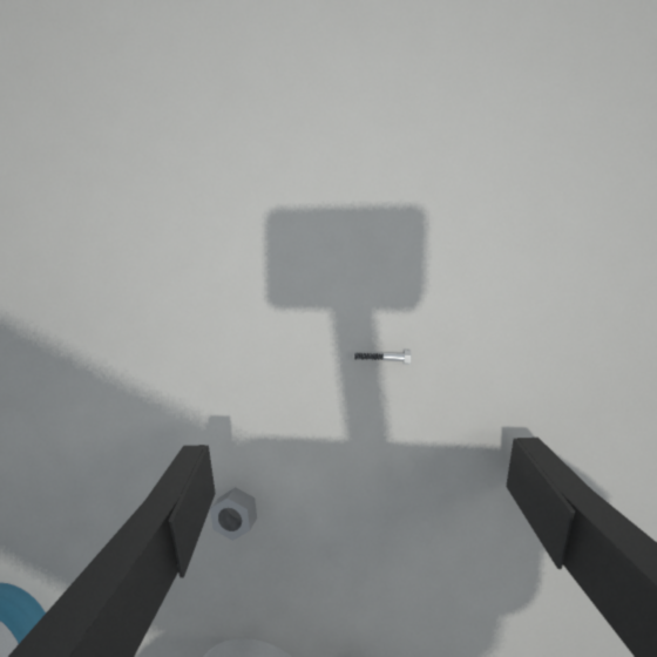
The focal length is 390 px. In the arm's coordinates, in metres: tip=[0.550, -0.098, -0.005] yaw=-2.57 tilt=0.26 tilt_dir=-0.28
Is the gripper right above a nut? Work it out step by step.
Nut: pixel (230, 522)
Spot straight below the gripper: (364, 444)
Gap right in the picture ~ -0.056 m
Gap up in the picture ~ -0.035 m
Picture right, in the arm's axes = (cos(yaw), sin(yaw)) = (cos(-2.57), sin(-2.57)) = (-0.841, -0.541)
Picture up, in the arm's axes = (-sin(yaw), cos(yaw)) = (0.541, -0.841)
Move = gap right * picture right + gap up * picture up = -0.056 * (-0.841, -0.541) + (-0.035) * (0.541, -0.841) = (0.028, 0.060) m
Goal = tip + move = (0.550, -0.098) + (0.028, 0.060) = (0.578, -0.038) m
Distance to move = sqrt(0.028**2 + 0.060**2) = 0.066 m
Lined up (within 0.02 m)? 0.066 >= 0.02, so no
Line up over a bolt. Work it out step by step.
Bolt: pixel (386, 357)
Spot straight below the gripper: (364, 444)
Gap right in the picture ~ 0.008 m
Gap up in the picture ~ 0.035 m
Picture right, in the arm's axes = (cos(yaw), sin(yaw)) = (cos(-2.57), sin(-2.57)) = (-0.841, -0.541)
Picture up, in the arm's axes = (-sin(yaw), cos(yaw)) = (0.541, -0.841)
Move = gap right * picture right + gap up * picture up = 0.008 * (-0.841, -0.541) + 0.035 * (0.541, -0.841) = (0.012, -0.034) m
Goal = tip + move = (0.550, -0.098) + (0.012, -0.034) = (0.562, -0.132) m
Distance to move = sqrt(0.012**2 + (-0.034)**2) = 0.036 m
Lined up already (within 0.02 m)? 0.036 >= 0.02, so no
